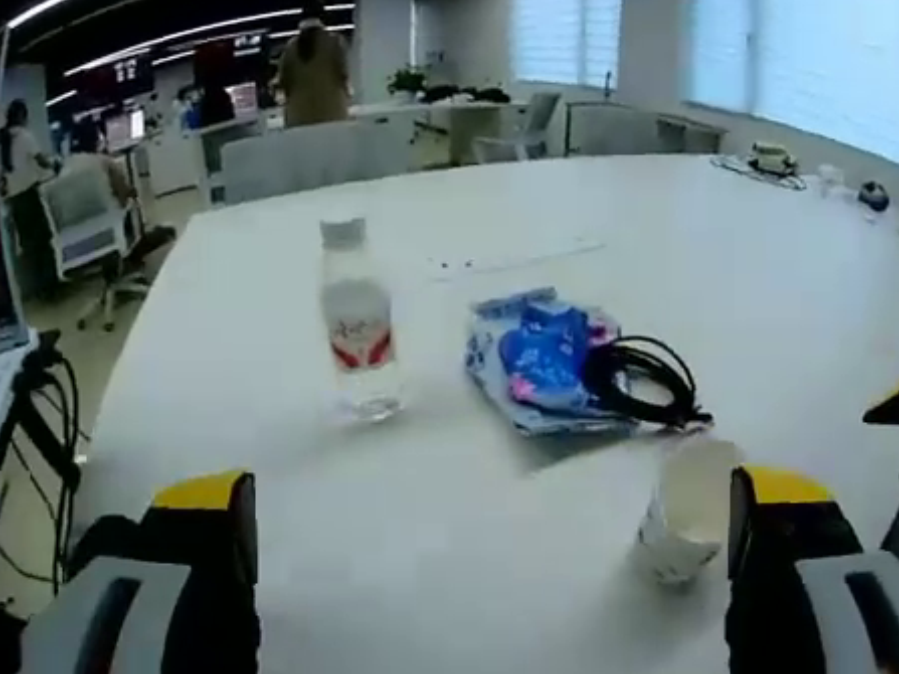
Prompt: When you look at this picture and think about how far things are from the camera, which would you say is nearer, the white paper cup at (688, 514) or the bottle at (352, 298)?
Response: The white paper cup is closest.

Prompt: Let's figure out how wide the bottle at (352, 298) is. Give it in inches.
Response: 1.9 inches or so.

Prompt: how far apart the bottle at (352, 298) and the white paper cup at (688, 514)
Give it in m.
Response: 0.250 metres

